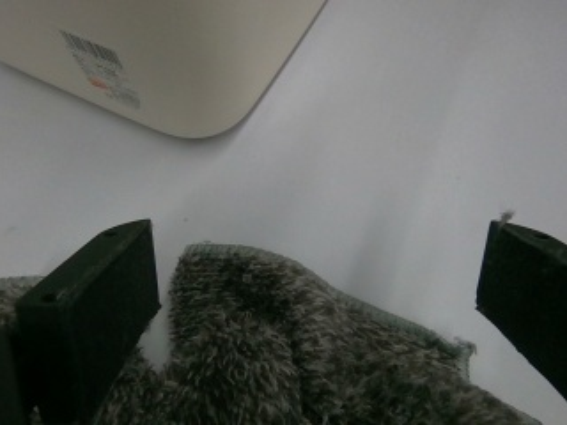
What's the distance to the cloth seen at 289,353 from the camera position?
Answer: about 11.4 cm
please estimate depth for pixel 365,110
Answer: about 20.8 cm
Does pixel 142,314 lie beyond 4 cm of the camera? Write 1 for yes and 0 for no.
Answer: 1
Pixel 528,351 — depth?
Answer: about 8.3 cm
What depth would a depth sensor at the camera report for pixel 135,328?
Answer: about 8.2 cm
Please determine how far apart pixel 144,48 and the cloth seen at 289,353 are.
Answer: about 11.4 cm
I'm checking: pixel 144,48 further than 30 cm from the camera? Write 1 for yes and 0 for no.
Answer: 0
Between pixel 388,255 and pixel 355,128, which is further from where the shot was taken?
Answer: pixel 355,128
